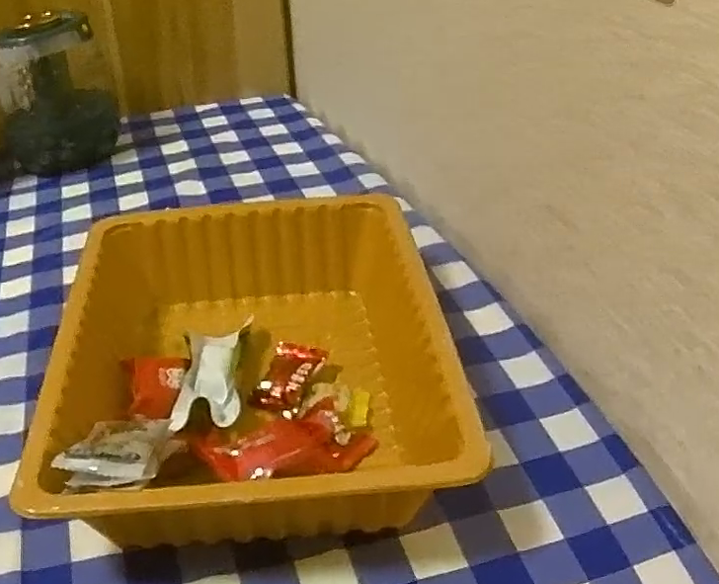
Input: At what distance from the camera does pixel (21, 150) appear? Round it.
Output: about 71 cm
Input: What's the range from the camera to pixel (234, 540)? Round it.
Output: about 34 cm
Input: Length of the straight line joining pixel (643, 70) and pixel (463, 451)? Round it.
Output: about 21 cm
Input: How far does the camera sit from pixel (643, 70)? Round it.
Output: about 34 cm
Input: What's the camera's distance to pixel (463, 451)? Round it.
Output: about 32 cm
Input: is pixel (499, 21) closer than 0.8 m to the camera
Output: yes
